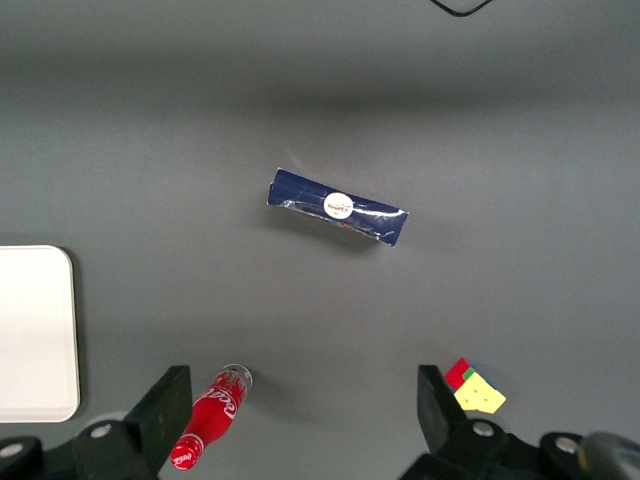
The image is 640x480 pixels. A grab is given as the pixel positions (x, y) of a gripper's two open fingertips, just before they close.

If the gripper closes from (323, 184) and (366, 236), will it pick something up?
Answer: No

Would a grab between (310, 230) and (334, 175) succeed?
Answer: Yes

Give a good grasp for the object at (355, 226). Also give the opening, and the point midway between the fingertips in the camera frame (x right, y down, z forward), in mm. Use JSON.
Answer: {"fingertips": [[328, 231], [344, 184]], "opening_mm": 59, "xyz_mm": [14, -38, 457]}

